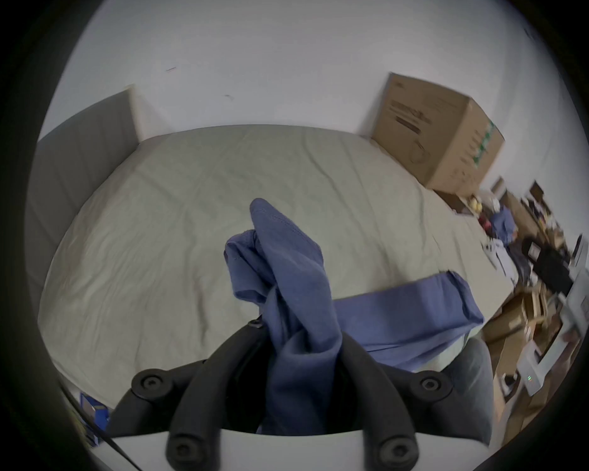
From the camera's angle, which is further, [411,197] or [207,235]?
[411,197]

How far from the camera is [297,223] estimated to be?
0.397 meters

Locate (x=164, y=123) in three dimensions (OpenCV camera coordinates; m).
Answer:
(-0.766, -0.666, 0.730)

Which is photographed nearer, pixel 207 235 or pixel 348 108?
pixel 207 235

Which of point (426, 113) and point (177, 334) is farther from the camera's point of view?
point (426, 113)

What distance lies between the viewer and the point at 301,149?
67.7 cm

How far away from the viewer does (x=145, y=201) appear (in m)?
0.392

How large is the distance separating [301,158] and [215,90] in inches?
26.44

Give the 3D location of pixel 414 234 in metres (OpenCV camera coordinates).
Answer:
(0.339, -0.002, 0.435)

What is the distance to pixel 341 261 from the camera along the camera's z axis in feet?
1.140

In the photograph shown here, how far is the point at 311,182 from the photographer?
518mm

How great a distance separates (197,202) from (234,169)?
177 millimetres

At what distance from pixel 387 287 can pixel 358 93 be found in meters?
1.097

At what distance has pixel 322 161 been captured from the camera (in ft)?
2.054

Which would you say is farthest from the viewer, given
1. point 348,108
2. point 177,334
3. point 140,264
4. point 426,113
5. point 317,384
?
point 348,108

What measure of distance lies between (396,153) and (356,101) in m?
0.407

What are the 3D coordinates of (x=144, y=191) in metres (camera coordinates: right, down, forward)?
(-0.470, -0.140, 0.420)

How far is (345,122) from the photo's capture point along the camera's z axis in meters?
0.963

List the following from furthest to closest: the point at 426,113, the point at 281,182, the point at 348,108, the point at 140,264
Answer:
1. the point at 348,108
2. the point at 426,113
3. the point at 281,182
4. the point at 140,264

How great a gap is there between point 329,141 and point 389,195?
442mm

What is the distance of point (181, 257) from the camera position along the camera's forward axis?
1.003ft

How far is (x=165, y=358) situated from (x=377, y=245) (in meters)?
0.476

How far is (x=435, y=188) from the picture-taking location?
2.212 feet
